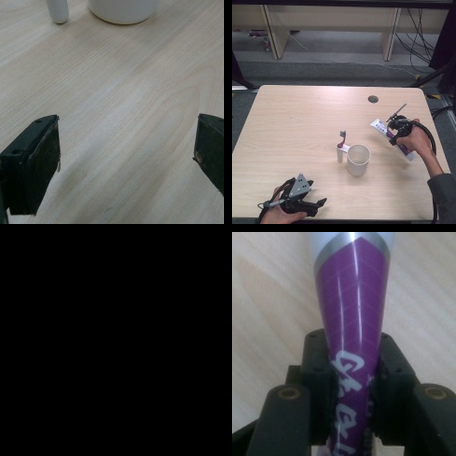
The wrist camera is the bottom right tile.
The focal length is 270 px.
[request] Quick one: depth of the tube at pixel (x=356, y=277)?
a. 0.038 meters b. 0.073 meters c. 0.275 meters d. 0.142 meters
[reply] b
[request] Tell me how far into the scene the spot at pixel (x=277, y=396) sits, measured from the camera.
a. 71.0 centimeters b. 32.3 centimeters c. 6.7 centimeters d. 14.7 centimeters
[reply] c
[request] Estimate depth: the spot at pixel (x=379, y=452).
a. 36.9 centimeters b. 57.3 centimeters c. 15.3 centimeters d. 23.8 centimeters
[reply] c
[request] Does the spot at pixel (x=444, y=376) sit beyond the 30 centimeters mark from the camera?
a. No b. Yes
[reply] a
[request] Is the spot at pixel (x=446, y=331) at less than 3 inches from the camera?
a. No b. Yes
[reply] a
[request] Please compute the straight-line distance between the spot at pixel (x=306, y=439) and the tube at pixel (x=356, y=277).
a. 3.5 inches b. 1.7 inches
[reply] b
